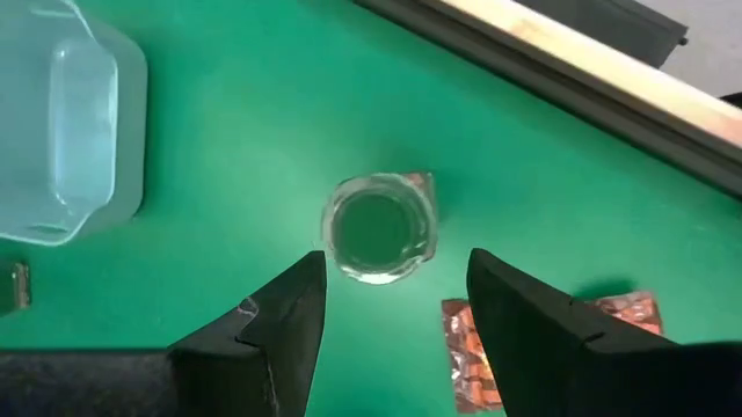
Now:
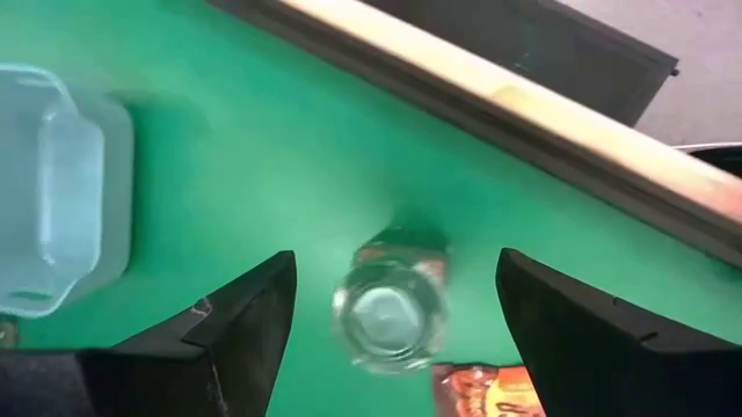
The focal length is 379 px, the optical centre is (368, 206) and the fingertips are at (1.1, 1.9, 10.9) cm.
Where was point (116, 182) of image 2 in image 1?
[131, 118]
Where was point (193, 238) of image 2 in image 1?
[204, 181]
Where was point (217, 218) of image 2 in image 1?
[226, 161]
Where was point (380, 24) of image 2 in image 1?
out of view
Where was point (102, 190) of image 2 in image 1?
[116, 130]
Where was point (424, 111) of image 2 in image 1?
[440, 46]
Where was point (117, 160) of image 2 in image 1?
[132, 96]
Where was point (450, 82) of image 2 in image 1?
[468, 16]
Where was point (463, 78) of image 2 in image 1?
[481, 12]
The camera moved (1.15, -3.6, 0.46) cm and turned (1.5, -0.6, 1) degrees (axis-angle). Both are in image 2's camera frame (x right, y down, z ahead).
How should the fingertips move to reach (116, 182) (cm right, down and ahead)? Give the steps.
In image 1: (131, 118)
Lens distortion: small
Without the rotation = (131, 118) rotated by (-1.5, 0.6, -1) degrees = (136, 133)
Parallax in y = 133 - 182 = -49 px
Pixels from centre = 133 - 206 = -73 px
Depth = (focal length * move down - pixels from centre * move ahead) / parallax = (379 * (-3.6) - (-73) * 0.46) / (-49) = (-1364.4 - (-33.58)) / (-49) = -1330.82 / (-49) = 27.2 cm
Right of the camera ≈ -18.4 cm
Down from the camera ≈ -1.7 cm
From the fingertips = (right, down, depth) - fingertips = (-18.4, -1.7, 27.2) - (1.1, 1.9, 10.9) = (-19.5, -3.6, 16.3) cm
Is that point where the fingertips would close? no
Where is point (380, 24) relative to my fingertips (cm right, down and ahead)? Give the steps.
In image 1: out of view, so can't triangulate
Depth by eye ≈ 23.3 cm
Right of the camera = (x - centre x) * depth / focal length = (380 - 368) * 23.3 / 379 = 0.7 cm
Down from the camera = (y - centre y) * depth / focal length = (24 - 206) * 23.3 / 379 = -11.2 cm
From the fingertips = (right, down, depth) - fingertips = (0.7, -11.2, 23.3) - (1.1, 1.9, 10.9) = (-0.4, -13.1, 12.4) cm
Is that point where the fingertips would close? no
